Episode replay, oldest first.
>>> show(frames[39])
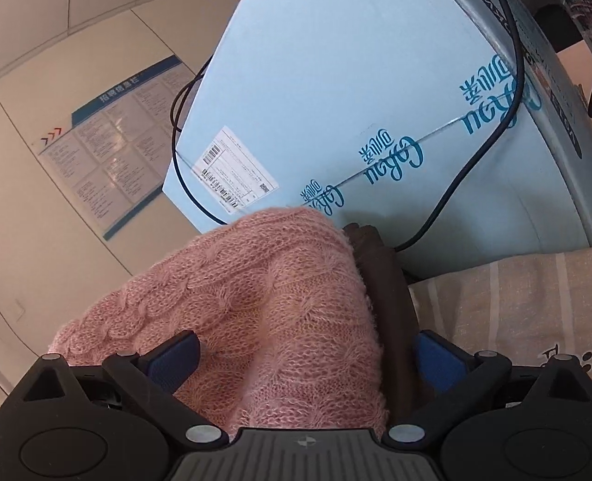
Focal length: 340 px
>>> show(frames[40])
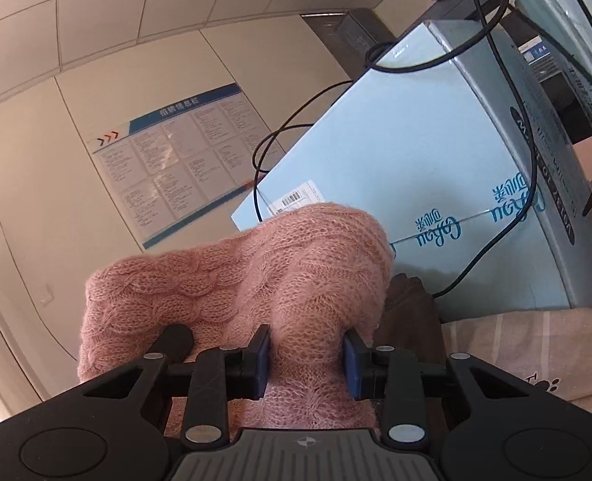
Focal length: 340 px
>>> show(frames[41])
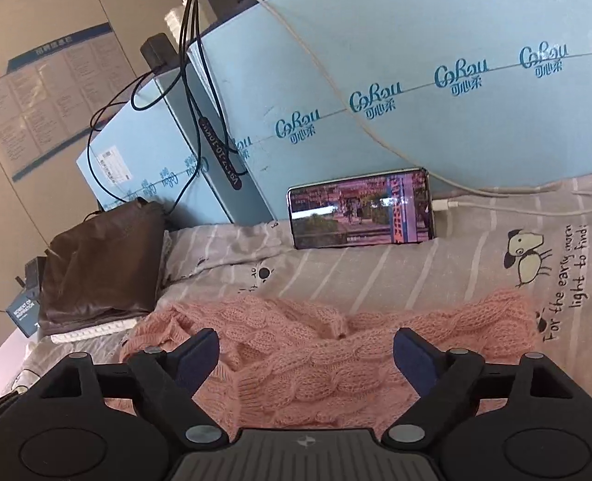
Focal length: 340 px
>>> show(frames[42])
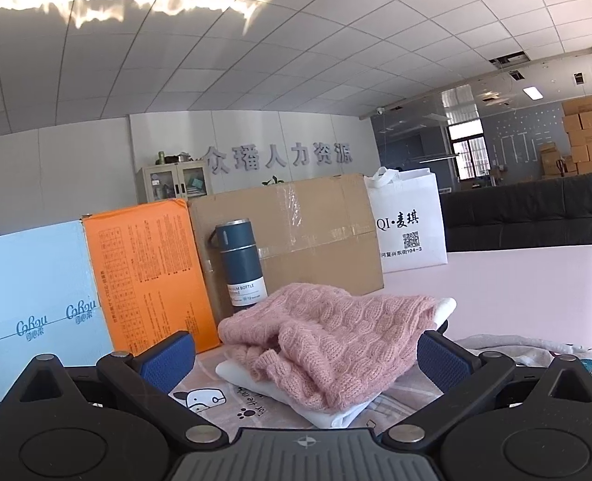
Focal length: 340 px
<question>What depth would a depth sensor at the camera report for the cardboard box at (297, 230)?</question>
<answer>I'd say 70.2 centimeters.</answer>
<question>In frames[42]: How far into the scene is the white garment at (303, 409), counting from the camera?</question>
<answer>Roughly 29.2 centimeters from the viewpoint.</answer>
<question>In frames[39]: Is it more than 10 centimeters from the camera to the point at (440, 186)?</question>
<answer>yes</answer>
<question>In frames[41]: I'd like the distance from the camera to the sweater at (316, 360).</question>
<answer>Around 21.1 centimeters.</answer>
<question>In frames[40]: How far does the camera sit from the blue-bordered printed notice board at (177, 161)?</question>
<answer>Close to 199.8 centimeters.</answer>
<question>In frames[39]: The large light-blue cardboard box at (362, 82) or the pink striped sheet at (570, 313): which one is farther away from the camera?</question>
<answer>The large light-blue cardboard box is farther.</answer>
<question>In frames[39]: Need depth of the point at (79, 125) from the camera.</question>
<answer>Close to 166.2 centimeters.</answer>
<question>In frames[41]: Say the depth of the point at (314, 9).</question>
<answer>It's 26.8 centimeters away.</answer>
